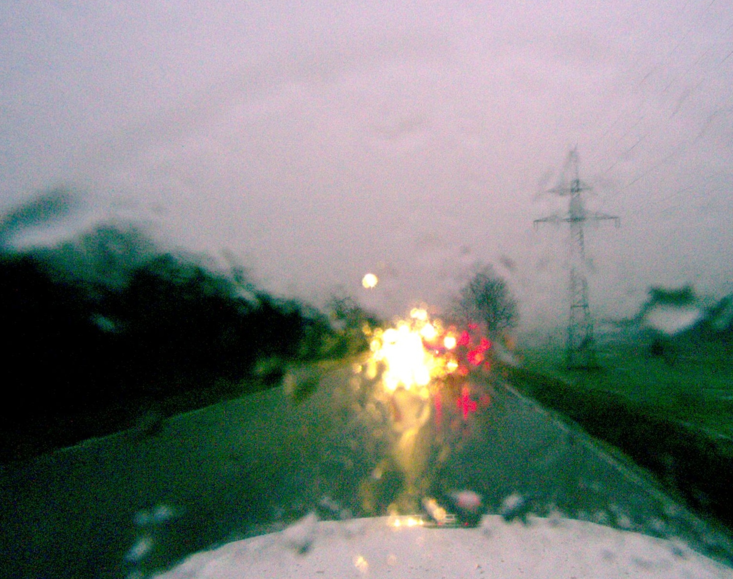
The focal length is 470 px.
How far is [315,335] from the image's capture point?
3642 centimetres

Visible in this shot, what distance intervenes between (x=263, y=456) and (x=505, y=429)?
3.77 m

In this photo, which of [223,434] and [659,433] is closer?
[659,433]

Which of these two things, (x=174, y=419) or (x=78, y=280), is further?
(x=78, y=280)

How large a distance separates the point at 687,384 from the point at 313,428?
4400cm

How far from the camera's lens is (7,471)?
256 inches

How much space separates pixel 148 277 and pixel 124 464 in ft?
44.3

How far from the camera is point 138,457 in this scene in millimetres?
6681

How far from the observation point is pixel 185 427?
29.9 feet

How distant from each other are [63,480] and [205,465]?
148 cm

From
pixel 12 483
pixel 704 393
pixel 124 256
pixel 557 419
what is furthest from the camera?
pixel 704 393

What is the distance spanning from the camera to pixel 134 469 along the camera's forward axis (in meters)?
6.02

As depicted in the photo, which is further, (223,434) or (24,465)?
(223,434)

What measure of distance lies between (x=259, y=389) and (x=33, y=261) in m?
6.80

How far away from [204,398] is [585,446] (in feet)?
36.7

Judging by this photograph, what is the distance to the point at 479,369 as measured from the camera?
17.9 m

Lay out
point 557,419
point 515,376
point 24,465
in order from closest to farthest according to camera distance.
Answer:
point 24,465, point 557,419, point 515,376

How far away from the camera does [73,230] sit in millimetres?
17007

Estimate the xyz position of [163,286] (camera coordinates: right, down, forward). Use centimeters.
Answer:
(-765, -1, 1958)

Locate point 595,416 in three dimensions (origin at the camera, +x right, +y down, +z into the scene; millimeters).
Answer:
(4204, 2294, 7871)

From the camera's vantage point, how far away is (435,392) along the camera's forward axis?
1827 cm

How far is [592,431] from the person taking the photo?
6.89m

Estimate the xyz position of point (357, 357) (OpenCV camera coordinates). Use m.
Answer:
(-0.53, 5.96, 40.74)
